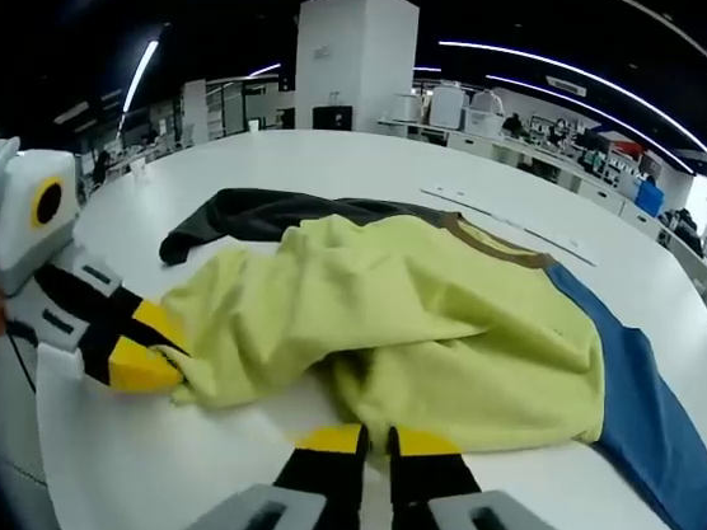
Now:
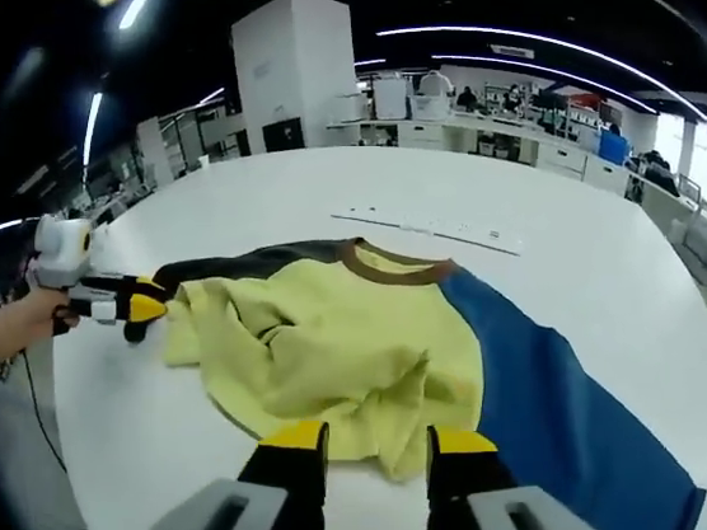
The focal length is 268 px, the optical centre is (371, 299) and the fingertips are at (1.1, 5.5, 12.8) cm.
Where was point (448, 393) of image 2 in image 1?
[574, 365]
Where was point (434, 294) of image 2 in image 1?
[543, 278]
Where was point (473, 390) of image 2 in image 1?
[597, 367]
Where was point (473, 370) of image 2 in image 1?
[595, 350]
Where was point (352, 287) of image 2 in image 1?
[467, 254]
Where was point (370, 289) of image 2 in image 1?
[484, 259]
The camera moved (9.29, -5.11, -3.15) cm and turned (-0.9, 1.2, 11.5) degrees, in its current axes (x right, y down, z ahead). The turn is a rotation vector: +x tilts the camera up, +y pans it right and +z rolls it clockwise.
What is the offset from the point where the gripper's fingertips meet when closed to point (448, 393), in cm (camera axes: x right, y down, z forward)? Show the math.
In image 1: (574, 365)
Lens distortion: too large to triangulate
Estimated depth ≈ 17.0 cm
Right of the camera ≈ 5.2 cm
Down from the camera ≈ 6.4 cm
Offset = (right, down, depth) - fingertips = (5.2, 6.4, 17.0) - (1.1, 5.5, 12.8) = (4.1, 0.9, 4.2) cm
Is that point where the fingertips would close? no
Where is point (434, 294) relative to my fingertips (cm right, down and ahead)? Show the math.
In image 1: (543, 278)
Lens distortion: too large to triangulate
Estimated depth ≈ 25.3 cm
Right of the camera = (x - centre x) · depth / focal length = (434 - 371) · 25.3 / 268 = 5.9 cm
Down from the camera = (y - centre y) · depth / focal length = (294 - 299) · 25.3 / 268 = -0.5 cm
Offset = (right, down, depth) - fingertips = (5.9, -0.5, 25.3) - (1.1, 5.5, 12.8) = (4.8, -6.0, 12.5) cm
Is that point where the fingertips would close? no
